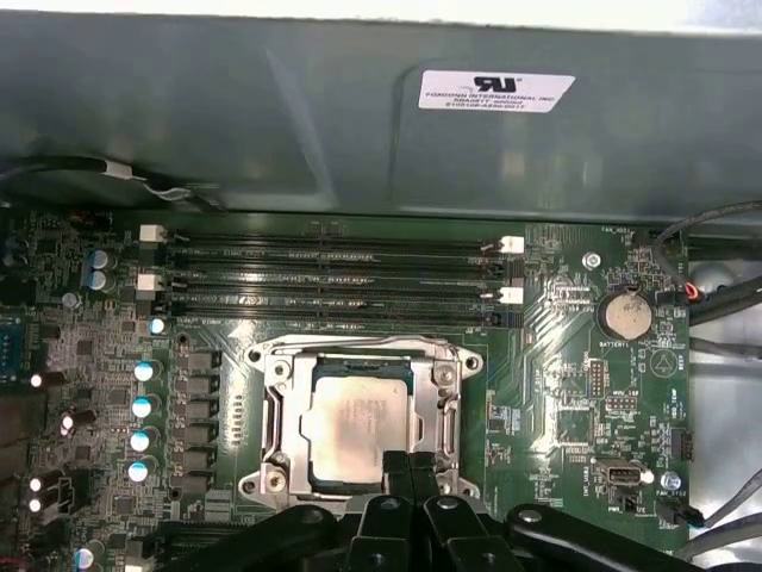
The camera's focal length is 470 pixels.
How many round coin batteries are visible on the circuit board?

There is one round coin battery.

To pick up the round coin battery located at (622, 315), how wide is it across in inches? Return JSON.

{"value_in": 0.9}

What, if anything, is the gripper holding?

Nothing visible

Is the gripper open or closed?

Closed

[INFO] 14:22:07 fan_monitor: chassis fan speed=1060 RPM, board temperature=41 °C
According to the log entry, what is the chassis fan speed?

1060 RPM

